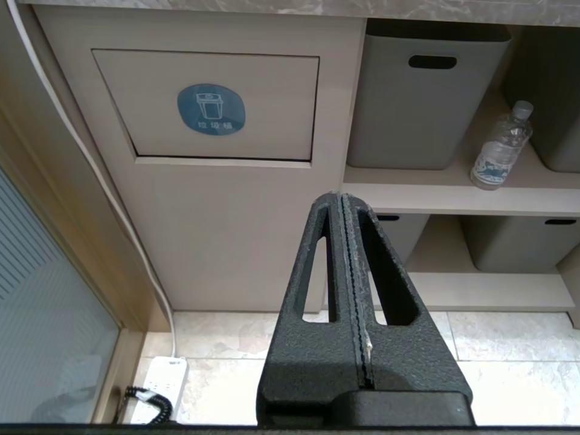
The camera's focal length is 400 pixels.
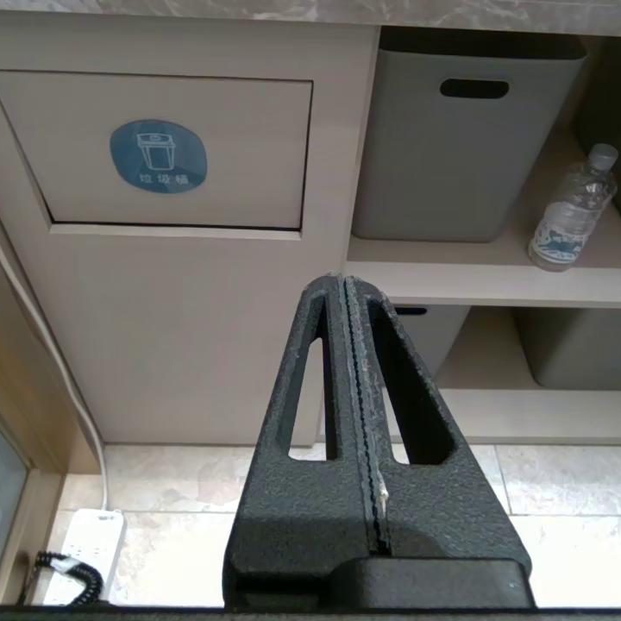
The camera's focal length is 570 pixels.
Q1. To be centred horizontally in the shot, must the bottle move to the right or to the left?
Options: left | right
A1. left

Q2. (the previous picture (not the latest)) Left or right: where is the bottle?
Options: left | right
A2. right

